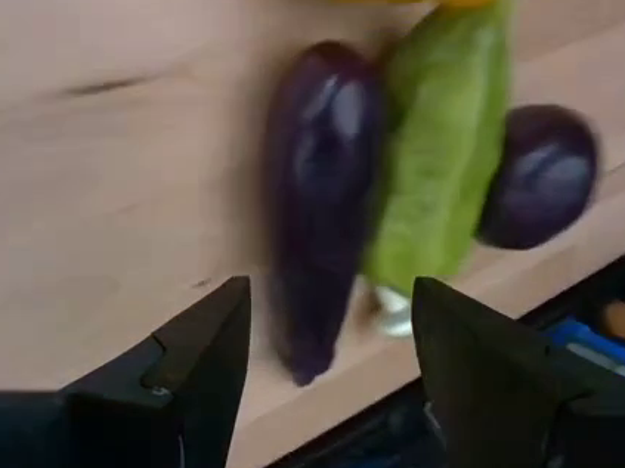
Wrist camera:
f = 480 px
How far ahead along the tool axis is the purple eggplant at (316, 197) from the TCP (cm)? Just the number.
6.3
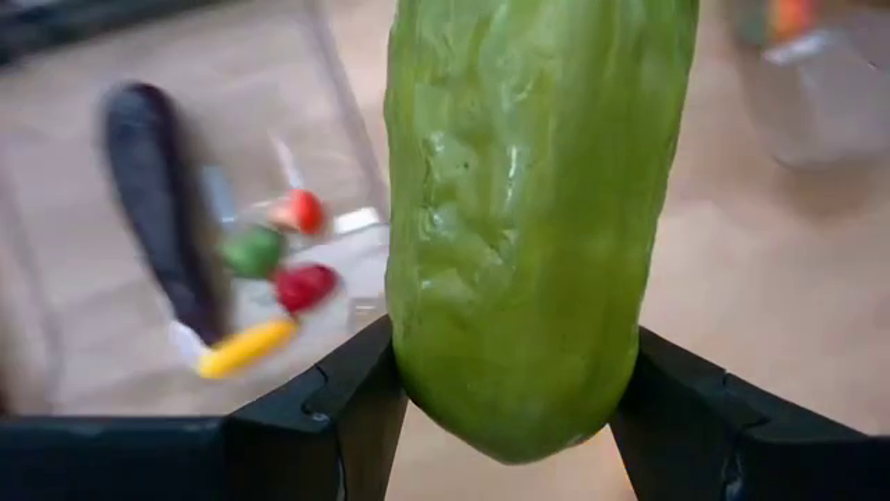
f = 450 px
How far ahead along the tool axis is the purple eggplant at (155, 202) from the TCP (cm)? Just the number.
15.9
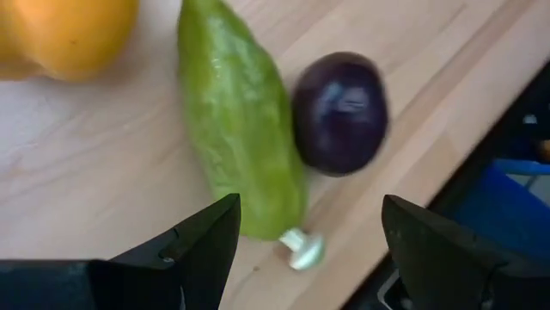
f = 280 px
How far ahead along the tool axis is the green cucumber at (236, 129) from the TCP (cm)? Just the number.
2.7
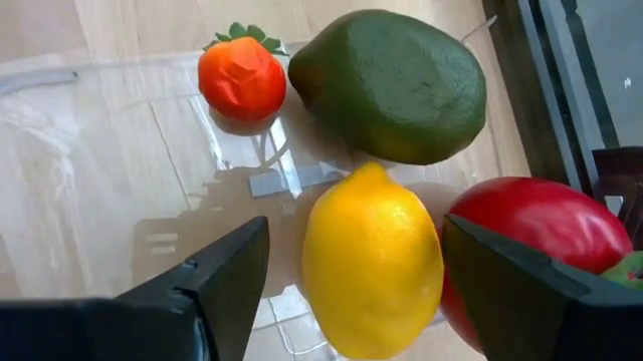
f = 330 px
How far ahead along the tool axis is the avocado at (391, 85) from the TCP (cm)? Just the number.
1.8
